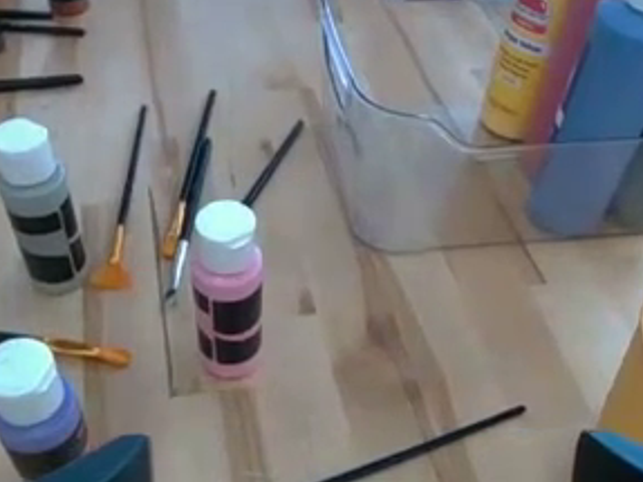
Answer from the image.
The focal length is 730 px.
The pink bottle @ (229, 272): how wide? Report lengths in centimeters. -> About 3.1 centimeters
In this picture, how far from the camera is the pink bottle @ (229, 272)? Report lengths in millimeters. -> About 327 millimeters
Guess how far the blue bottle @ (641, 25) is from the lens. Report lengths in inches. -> About 14.4 inches
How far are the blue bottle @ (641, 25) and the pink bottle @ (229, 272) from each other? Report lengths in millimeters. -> About 244 millimeters
